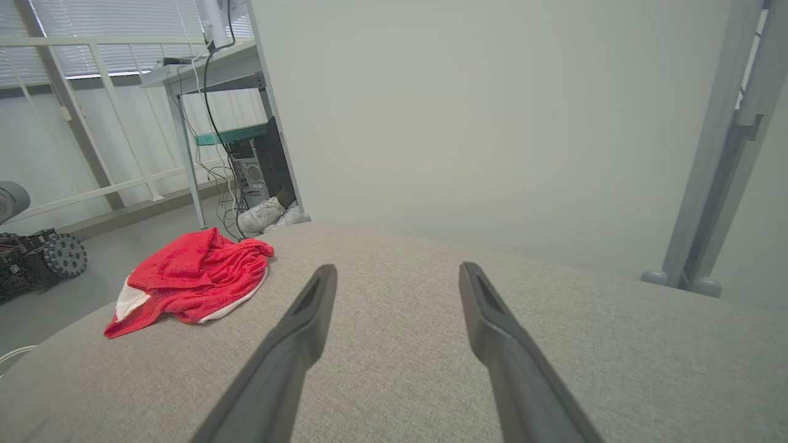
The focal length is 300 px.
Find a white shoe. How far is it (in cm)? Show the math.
Position in the image: (261, 216)
Edge pixels: (240, 228), (280, 205)
Span in the image = sqrt((280 - 240)^2 + (228 - 205)^2) = 46 px
Actual span: about 19.2 cm
Depth = focal length * actual span / span in the image = 300 * 19.2 / 46 = 125.2 cm
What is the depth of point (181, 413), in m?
0.222
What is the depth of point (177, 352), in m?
0.282
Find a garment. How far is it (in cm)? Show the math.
Position in the image: (204, 274)
Edge pixels: (120, 294), (267, 262)
Span in the image = sqrt((267 - 120)^2 + (294 - 262)^2) = 150 px
Actual span: about 18.3 cm
Depth = focal length * actual span / span in the image = 300 * 18.3 / 150 = 36.6 cm
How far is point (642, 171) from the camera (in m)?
0.482
